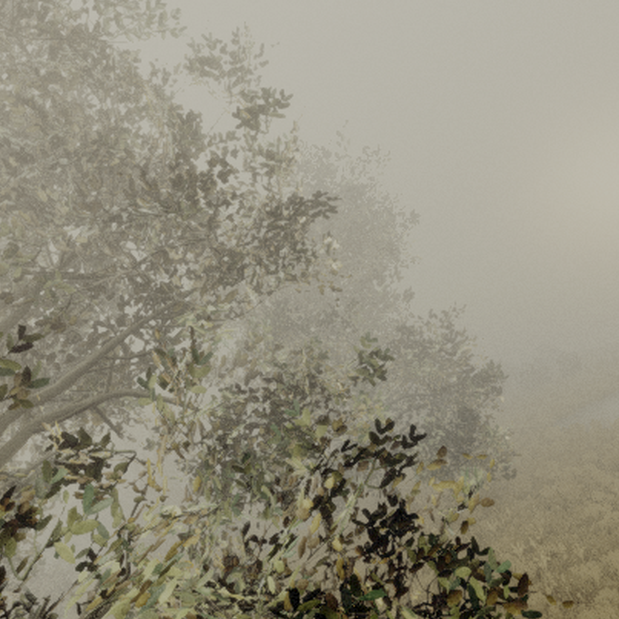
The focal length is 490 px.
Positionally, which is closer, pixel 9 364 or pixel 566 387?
pixel 9 364

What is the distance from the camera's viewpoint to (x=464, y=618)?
512 cm

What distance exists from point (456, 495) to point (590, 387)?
32720 mm

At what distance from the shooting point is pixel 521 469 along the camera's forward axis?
21451mm

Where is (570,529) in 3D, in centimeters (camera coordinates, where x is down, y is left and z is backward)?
(533, -634, -1394)

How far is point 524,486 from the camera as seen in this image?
60.9ft

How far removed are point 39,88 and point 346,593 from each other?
7608 mm

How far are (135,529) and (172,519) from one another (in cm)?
45

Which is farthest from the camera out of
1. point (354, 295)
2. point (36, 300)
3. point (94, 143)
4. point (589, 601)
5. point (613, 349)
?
point (613, 349)

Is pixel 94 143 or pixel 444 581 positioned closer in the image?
pixel 444 581

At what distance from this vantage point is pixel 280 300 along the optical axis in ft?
55.8

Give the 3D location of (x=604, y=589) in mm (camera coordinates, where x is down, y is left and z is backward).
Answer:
(5290, -5562, -11031)

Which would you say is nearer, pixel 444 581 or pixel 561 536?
pixel 444 581

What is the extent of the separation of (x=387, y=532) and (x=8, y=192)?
7.51m

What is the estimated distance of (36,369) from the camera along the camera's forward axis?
3.99 meters

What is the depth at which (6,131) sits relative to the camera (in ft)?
23.2

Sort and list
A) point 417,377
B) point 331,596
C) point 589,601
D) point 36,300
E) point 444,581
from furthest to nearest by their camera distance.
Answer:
1. point 417,377
2. point 589,601
3. point 36,300
4. point 444,581
5. point 331,596

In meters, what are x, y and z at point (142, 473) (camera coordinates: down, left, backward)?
(1.62, 1.71, -4.95)

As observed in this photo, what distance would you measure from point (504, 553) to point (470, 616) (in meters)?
9.31

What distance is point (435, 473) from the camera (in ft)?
58.7

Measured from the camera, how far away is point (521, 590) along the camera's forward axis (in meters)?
4.71

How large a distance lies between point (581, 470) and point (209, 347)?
13454 millimetres

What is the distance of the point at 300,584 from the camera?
3.74m
